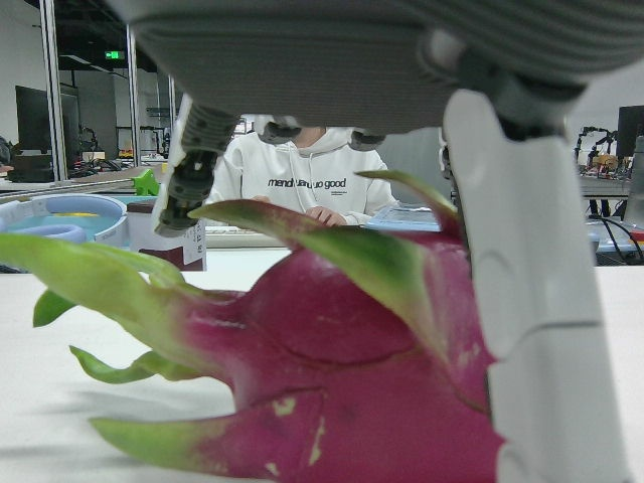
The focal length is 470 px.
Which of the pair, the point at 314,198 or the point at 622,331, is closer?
the point at 622,331

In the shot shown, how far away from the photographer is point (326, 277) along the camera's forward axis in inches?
5.06

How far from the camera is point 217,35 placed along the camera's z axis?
0.266 ft

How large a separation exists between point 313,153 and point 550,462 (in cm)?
137.5

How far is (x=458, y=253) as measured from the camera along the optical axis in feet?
0.403

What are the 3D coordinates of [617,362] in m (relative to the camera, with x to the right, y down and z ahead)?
(0.185, 0.078, 0.293)

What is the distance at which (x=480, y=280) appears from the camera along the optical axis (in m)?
0.077

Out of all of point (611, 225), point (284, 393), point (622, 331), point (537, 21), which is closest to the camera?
point (537, 21)

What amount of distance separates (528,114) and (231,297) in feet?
0.358

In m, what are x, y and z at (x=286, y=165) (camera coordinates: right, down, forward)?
(-0.111, -0.220, 1.383)

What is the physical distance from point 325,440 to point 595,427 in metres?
0.082

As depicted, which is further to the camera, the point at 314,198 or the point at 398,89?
the point at 314,198

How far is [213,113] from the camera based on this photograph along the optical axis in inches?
5.24

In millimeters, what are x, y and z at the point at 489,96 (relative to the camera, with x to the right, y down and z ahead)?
(26, -23, 74)

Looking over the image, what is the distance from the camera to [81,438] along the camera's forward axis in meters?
0.197

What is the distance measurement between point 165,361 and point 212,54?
13.3 cm

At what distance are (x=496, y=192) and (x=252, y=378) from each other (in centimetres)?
9.7

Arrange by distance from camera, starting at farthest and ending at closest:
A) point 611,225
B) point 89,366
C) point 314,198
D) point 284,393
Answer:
point 314,198 > point 611,225 > point 89,366 > point 284,393

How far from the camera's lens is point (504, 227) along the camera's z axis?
0.071m

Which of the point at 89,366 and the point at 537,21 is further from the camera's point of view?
the point at 89,366

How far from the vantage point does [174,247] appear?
560 mm

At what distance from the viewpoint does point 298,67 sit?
8.8 cm

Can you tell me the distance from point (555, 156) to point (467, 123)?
1.5 cm
